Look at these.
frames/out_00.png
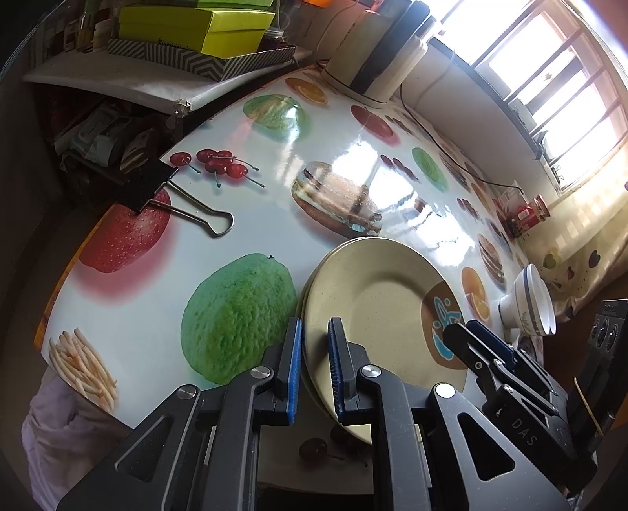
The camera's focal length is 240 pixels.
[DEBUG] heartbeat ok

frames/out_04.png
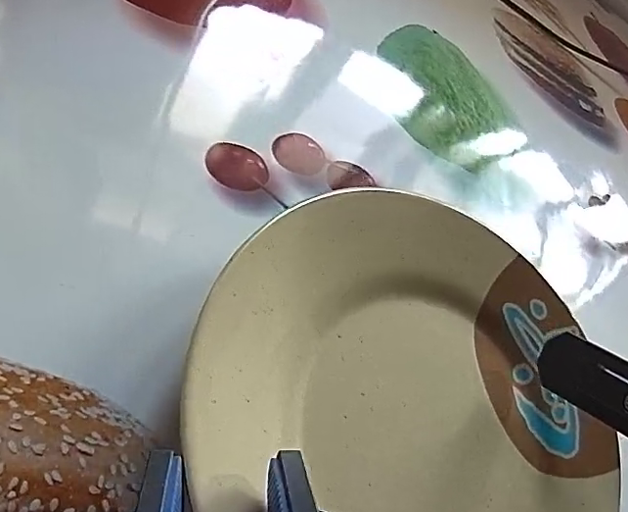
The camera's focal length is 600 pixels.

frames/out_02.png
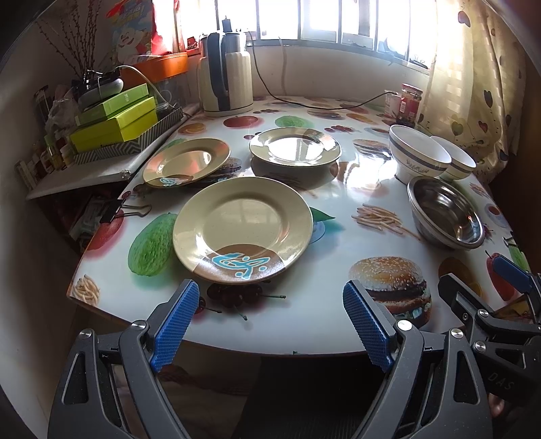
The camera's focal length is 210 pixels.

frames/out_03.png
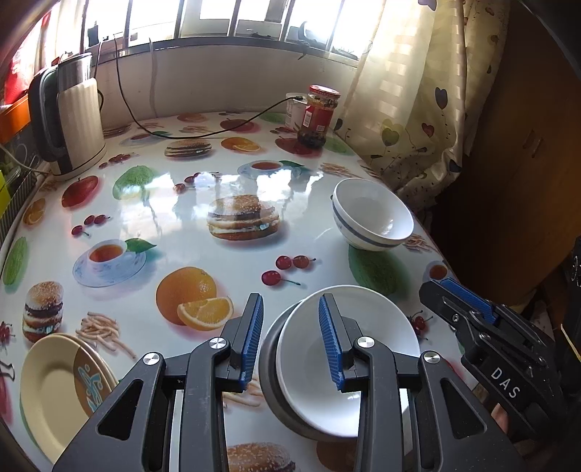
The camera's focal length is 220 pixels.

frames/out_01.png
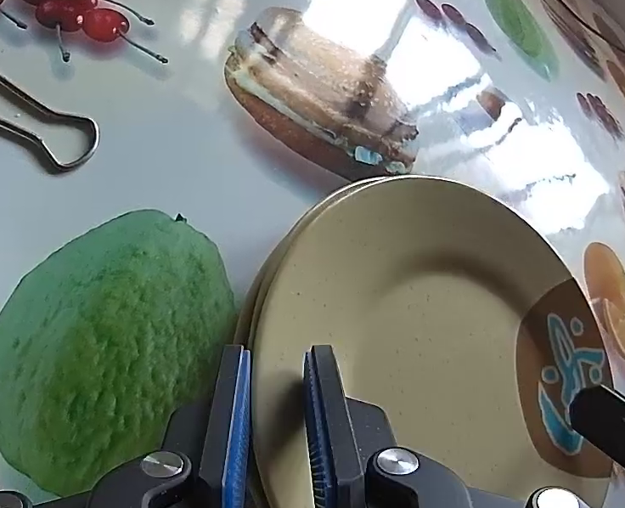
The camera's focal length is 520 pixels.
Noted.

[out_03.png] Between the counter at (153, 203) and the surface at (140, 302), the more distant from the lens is the counter at (153, 203).
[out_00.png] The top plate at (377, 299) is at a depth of 161 mm.
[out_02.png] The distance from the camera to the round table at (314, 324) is 153 mm.
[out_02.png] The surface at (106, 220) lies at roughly 244 mm from the camera.
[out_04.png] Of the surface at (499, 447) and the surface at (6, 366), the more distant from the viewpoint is the surface at (499, 447).
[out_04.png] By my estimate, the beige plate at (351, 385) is 153 mm from the camera.
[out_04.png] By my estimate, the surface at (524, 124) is 287 mm from the camera.
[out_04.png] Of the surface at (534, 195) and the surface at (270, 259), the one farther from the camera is the surface at (534, 195).
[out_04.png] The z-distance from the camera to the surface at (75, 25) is 185 mm.
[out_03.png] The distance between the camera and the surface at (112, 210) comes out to 243 mm.
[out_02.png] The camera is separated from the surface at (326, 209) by 241 mm.
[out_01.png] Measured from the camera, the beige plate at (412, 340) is 157 mm away.
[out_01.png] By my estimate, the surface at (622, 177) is 367 mm from the camera.
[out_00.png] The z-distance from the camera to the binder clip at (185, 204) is 155 mm.
